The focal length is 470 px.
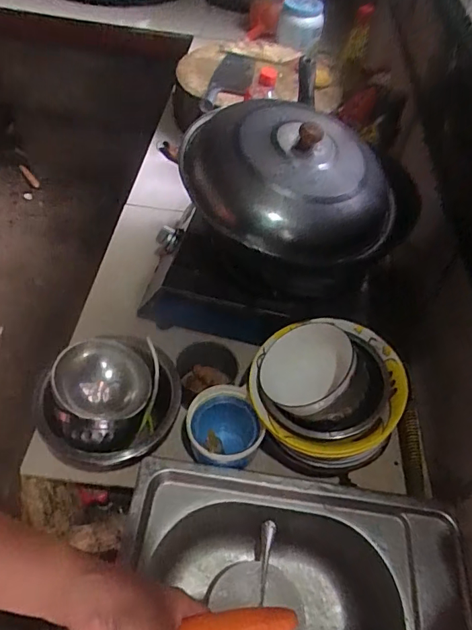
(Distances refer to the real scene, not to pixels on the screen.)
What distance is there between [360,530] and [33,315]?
5.498ft

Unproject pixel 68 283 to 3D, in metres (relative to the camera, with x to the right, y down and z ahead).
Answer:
(-0.698, -0.131, 1.983)

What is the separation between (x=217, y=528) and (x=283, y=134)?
0.57 metres

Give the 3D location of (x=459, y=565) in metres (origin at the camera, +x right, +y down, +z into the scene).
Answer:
(0.273, 0.305, 0.580)

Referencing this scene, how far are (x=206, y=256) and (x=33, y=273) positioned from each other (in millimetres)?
1464

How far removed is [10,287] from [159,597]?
1.84 m

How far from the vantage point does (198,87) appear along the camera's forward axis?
1163 millimetres

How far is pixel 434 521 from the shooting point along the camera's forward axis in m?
0.61

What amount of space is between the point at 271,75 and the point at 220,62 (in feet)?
1.07

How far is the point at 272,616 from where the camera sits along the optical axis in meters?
0.40

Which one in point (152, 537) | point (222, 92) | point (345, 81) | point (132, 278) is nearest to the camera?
point (152, 537)

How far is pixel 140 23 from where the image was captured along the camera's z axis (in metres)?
1.57

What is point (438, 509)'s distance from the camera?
0.62 m

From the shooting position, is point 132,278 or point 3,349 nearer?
point 132,278

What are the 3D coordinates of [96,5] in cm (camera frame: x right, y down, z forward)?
(-50.6, -112.4, 172.1)

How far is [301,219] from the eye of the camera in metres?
0.64

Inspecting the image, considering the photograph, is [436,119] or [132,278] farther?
[132,278]

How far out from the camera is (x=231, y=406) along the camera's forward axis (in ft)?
2.27

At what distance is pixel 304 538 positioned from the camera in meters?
0.69

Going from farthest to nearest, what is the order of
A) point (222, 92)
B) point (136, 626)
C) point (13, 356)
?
point (13, 356)
point (222, 92)
point (136, 626)

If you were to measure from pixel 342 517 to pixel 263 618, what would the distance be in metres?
0.25

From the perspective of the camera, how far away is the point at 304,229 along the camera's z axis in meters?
0.65

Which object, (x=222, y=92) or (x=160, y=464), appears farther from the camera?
(x=222, y=92)
